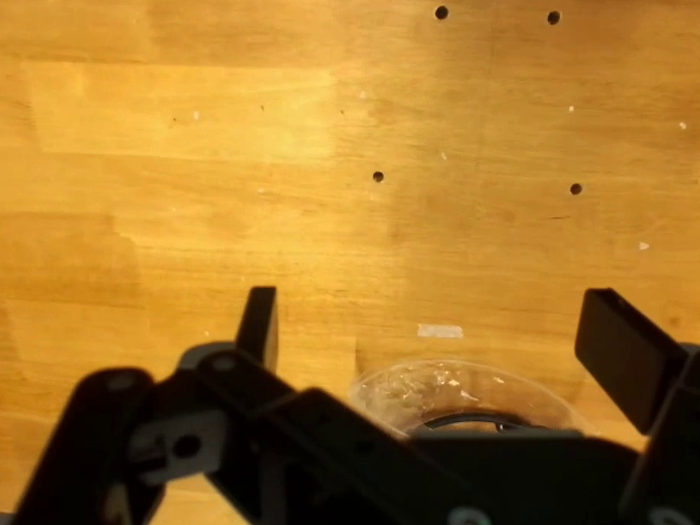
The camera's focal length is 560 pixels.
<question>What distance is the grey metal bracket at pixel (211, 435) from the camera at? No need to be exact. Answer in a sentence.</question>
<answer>The depth of the grey metal bracket at pixel (211, 435) is 113 mm.</answer>
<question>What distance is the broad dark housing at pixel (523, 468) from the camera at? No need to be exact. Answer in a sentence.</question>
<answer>The depth of the broad dark housing at pixel (523, 468) is 89 mm.</answer>
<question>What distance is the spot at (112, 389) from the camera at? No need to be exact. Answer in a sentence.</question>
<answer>The depth of the spot at (112, 389) is 101 mm.</answer>
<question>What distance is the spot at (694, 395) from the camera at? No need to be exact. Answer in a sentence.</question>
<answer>The depth of the spot at (694, 395) is 99 mm.</answer>
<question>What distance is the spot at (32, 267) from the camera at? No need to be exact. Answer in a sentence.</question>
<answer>The depth of the spot at (32, 267) is 555 mm.</answer>
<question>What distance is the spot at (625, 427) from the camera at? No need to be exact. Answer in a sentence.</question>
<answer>The depth of the spot at (625, 427) is 539 mm.</answer>
